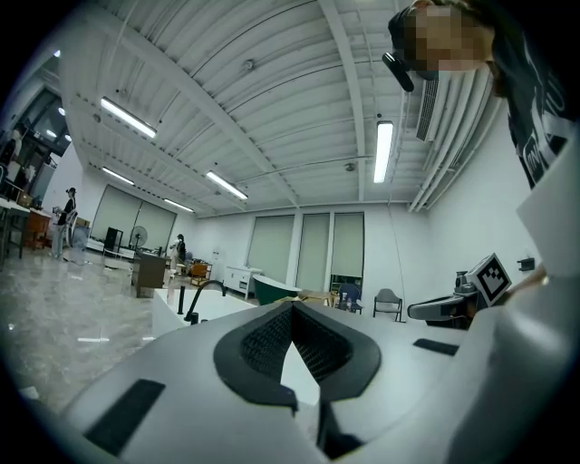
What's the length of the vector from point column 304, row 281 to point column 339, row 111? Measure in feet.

11.6 ft

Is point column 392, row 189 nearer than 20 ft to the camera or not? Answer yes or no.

Yes

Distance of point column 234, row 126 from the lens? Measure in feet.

5.5 ft

